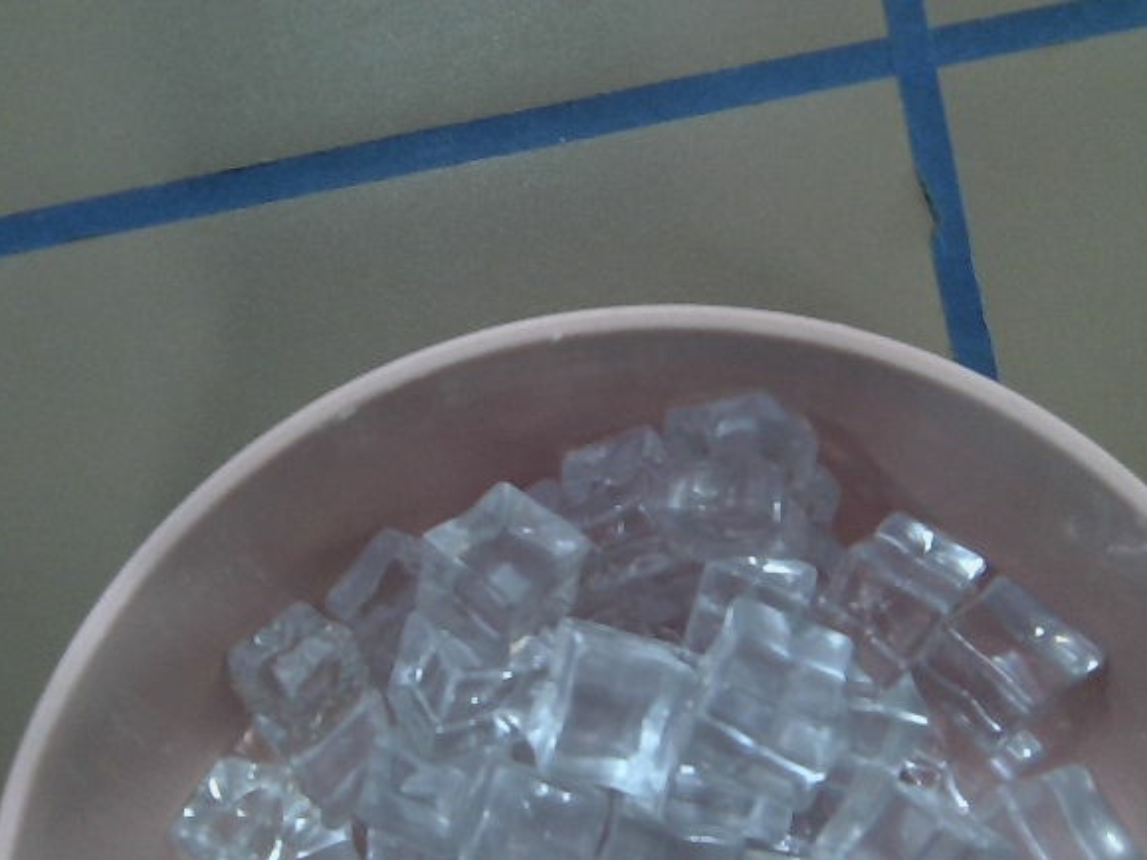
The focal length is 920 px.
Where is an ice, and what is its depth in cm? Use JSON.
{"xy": [533, 843], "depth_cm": 16.7}
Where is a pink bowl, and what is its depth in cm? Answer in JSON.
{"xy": [924, 436], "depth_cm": 14.9}
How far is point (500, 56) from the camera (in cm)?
22.9
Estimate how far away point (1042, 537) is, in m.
0.15
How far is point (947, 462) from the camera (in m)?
0.15
